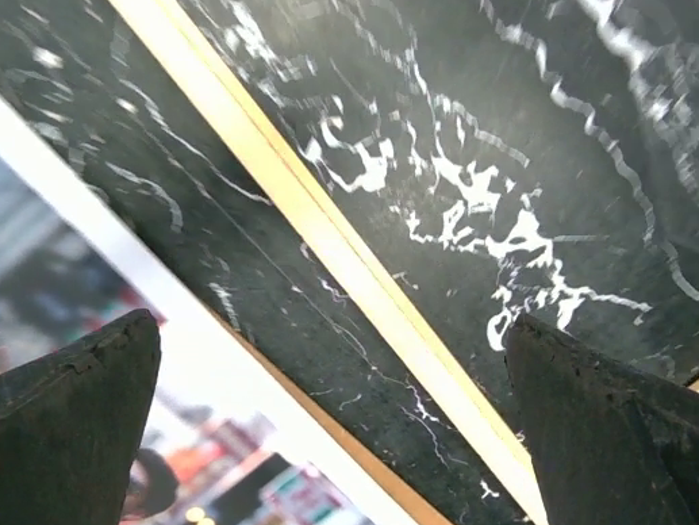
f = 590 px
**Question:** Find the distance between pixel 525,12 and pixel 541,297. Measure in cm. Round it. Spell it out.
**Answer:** Fourteen centimetres

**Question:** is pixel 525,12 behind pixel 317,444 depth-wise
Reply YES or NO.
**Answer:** NO

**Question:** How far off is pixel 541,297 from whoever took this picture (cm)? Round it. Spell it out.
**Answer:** Thirty-one centimetres

